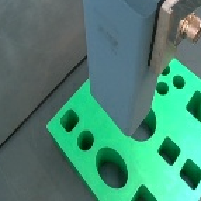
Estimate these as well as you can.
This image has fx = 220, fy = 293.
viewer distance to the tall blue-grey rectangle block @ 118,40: 14 cm
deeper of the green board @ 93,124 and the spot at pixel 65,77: the spot at pixel 65,77
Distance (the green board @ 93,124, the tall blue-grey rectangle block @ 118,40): 24 cm
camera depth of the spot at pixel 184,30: 12 cm
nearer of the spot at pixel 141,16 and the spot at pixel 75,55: the spot at pixel 141,16
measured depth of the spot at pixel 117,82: 17 cm
